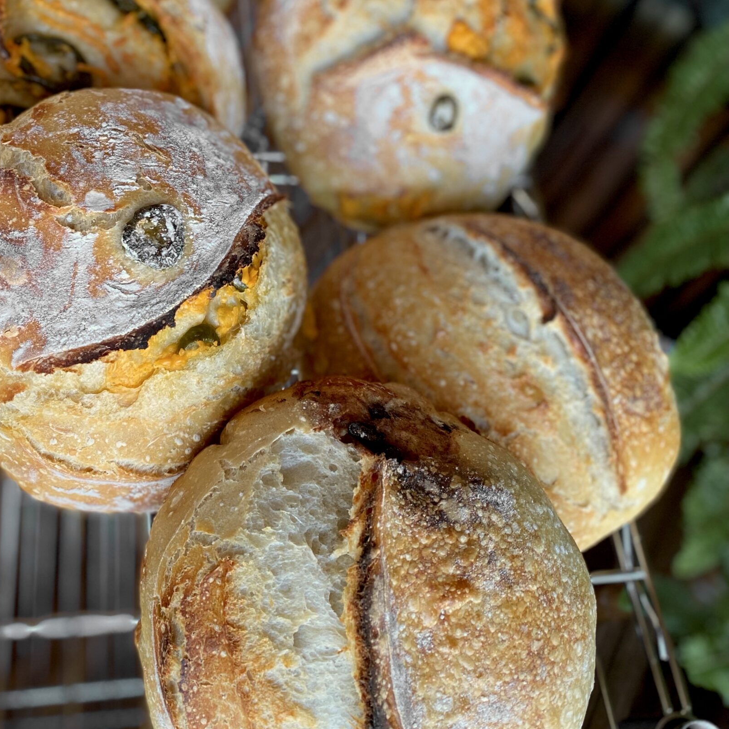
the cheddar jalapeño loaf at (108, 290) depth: 0.374m
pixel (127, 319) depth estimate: 0.376m
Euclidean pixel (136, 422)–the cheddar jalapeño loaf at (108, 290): 0.056m
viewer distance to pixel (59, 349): 0.373m
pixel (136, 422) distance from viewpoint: 0.392m
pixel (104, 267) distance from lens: 0.374m
